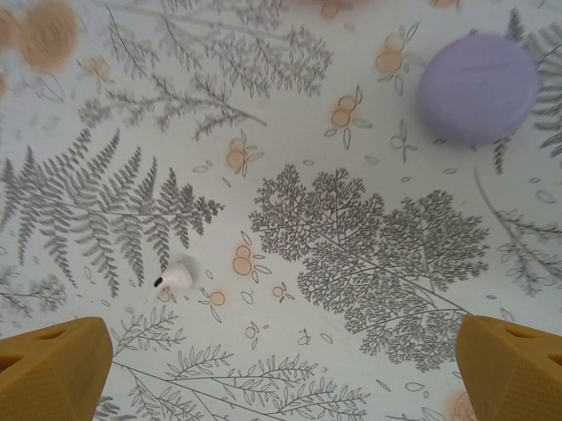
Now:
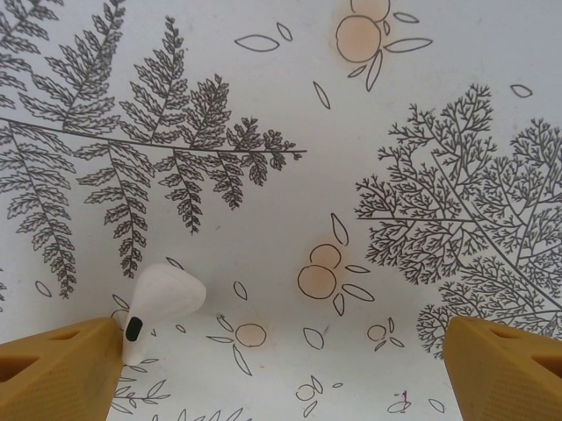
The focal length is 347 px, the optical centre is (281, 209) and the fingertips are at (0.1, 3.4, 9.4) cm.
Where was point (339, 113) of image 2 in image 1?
[234, 188]
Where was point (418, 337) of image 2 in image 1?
[300, 292]
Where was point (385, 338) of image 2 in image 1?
[283, 294]
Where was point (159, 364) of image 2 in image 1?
[179, 319]
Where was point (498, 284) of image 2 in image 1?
[333, 256]
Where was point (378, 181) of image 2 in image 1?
[257, 213]
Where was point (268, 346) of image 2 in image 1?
[226, 304]
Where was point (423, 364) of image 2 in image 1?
[309, 309]
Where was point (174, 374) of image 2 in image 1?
[186, 325]
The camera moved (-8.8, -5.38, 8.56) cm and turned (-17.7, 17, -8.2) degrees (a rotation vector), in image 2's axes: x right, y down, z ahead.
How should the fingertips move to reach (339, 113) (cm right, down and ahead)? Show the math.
Same point in image 1: (234, 188)
Lens distortion: small
Without the rotation = (234, 188) rotated by (17.7, -17, 8.2) degrees = (125, 50)
Shift in x = 125 − 339 = -214 px
Pixels from centre = 125 − 281 = -156 px
Depth = (focal length × move right − pixels from centre × move ahead) ÷ shift = (347 × (-8.8) − (-156) × 8.56) ÷ (-214) = (-3053.6 − (-1335.36)) ÷ (-214) = -1718.24 ÷ (-214) = 8.0 cm
Right of the camera = (x − centre x) × depth ÷ focal length = (339 − 281) × 8.0 ÷ 347 = 1.3 cm
Down from the camera = (y − centre y) × depth ÷ focal length = (113 − 209) × 8.0 ÷ 347 = -2.2 cm
From the fingertips = (right, down, depth) − fingertips = (1.3, -2.2, 8.0) − (0.1, 3.4, 9.4) = (1.2, -5.6, -1.4) cm
Is that point where the fingertips would close? no
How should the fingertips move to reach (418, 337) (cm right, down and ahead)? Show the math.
Same point in image 1: (300, 292)
Lens distortion: small
Without the rotation = (300, 292) rotated by (17.7, -17, 8.2) degrees = (191, 178)
Shift in x = 191 − 418 = -227 px
Pixels from centre = 191 − 281 = -90 px
Depth = (focal length × move right − pixels from centre × move ahead) ÷ shift = (347 × (-8.8) − (-90) × 8.56) ÷ (-227) = (-3053.6 − (-770.4)) ÷ (-227) = -2283.2 ÷ (-227) = 10.1 cm
Right of the camera = (x − centre x) × depth ÷ focal length = (418 − 281) × 10.1 ÷ 347 = 4.0 cm
Down from the camera = (y − centre y) × depth ÷ focal length = (337 − 209) × 10.1 ÷ 347 = 3.7 cm
From the fingertips = (right, down, depth) − fingertips = (4.0, 3.7, 10.1) − (0.1, 3.4, 9.4) = (3.9, 0.3, 0.7) cm
Is that point where the fingertips would close? maybe
